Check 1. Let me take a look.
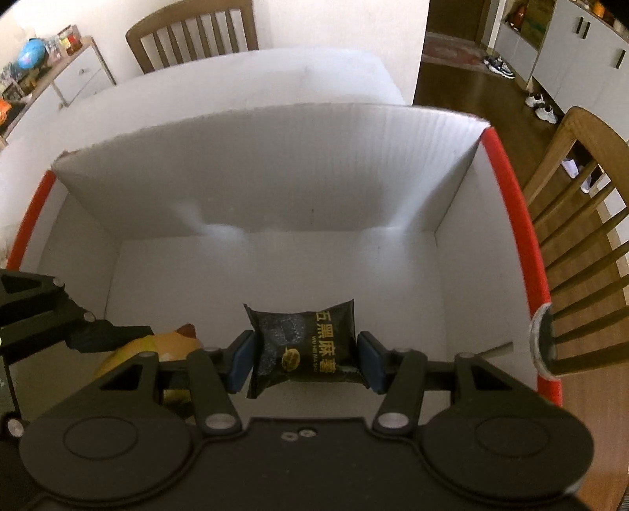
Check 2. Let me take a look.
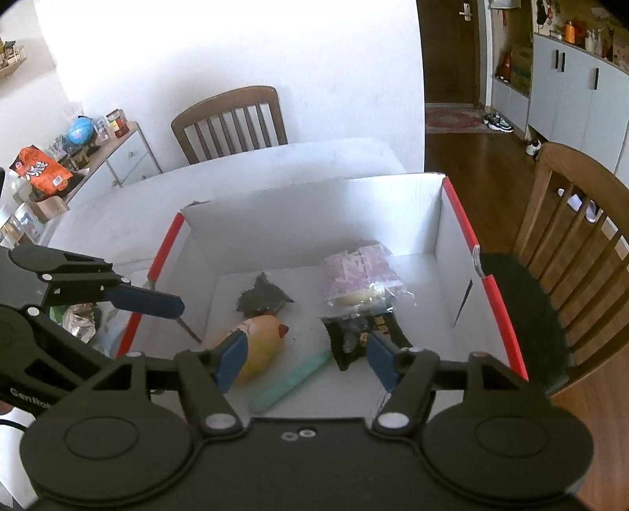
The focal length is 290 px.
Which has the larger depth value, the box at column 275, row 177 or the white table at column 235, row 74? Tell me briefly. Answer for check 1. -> I think the white table.
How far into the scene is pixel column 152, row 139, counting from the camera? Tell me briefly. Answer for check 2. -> I'd estimate 46.3 inches.
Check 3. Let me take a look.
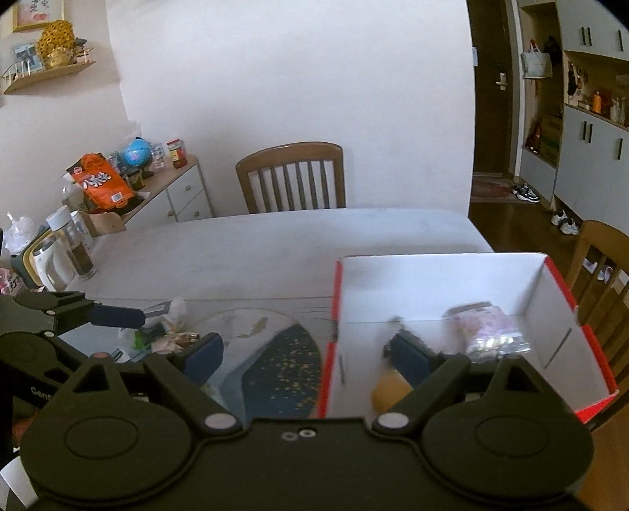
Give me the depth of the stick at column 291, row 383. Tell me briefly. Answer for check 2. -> It's about 10.0 inches away.
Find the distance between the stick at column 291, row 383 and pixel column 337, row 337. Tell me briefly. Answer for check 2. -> roughly 2.4 inches
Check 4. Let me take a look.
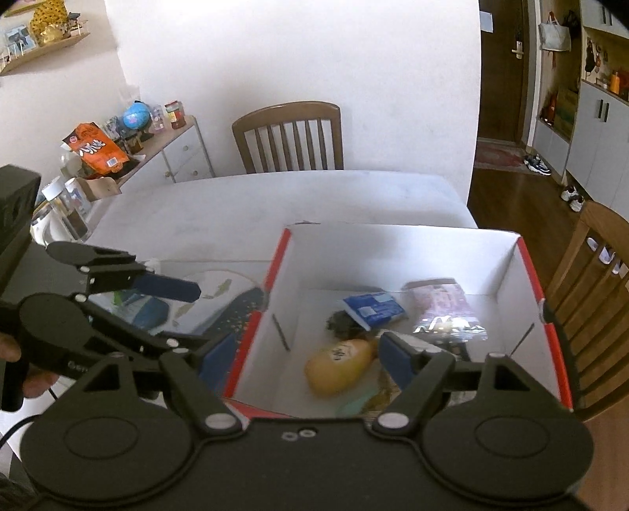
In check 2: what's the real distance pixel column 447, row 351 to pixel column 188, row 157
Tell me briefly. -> 48.5 inches or so.
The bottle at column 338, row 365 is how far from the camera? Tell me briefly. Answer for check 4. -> Maybe 10.8 inches.
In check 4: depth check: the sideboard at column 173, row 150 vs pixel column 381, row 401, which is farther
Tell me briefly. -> The sideboard at column 173, row 150 is more distant.
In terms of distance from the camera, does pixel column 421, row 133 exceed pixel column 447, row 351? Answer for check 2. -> Yes.
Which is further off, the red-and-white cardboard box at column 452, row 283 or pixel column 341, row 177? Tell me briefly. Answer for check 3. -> The farther one is pixel column 341, row 177.
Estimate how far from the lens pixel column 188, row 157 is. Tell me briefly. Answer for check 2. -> The depth is 44.4 inches.
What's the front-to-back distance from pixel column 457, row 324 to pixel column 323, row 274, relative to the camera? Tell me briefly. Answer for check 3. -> Pixel column 323, row 274 is farther by 6.2 inches.
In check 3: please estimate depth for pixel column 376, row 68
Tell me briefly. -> About 37.7 inches.
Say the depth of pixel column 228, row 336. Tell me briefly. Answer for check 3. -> That's 16.4 inches.
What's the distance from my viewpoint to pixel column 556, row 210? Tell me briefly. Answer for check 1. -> The depth is 17.5 inches.
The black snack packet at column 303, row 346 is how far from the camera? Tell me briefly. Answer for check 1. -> Approximately 5.3 inches.
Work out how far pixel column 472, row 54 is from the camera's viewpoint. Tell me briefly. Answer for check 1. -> I'd say 66.2 inches.
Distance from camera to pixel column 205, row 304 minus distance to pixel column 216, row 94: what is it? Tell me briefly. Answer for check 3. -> My estimate is -23.7 inches.
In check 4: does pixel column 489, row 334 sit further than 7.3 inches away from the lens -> Yes.
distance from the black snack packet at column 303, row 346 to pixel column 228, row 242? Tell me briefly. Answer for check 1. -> Approximately 4.6 inches.
